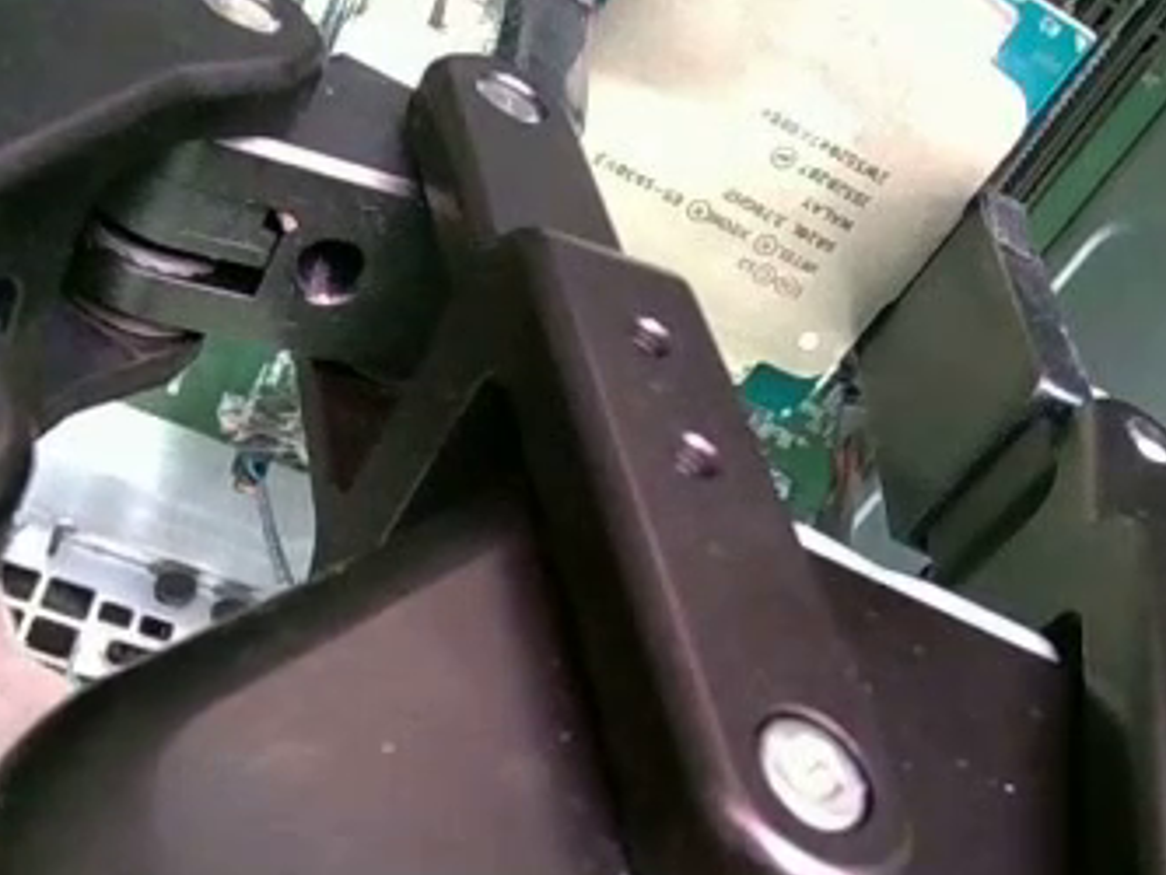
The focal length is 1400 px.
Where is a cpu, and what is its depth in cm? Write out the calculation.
Position in the image: (835, 78)
Edges: (605, 6), (945, 233)
Span in the image = √((945 - 605)² + (233 - 6)²) = 409 px
Physical span ≈ 4.0 cm
Depth = focal length × physical span / span in the image = 1400 × 4.0 / 409 = 13.7 cm
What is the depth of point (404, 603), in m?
0.067
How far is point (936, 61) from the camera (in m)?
0.127
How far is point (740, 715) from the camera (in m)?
0.062
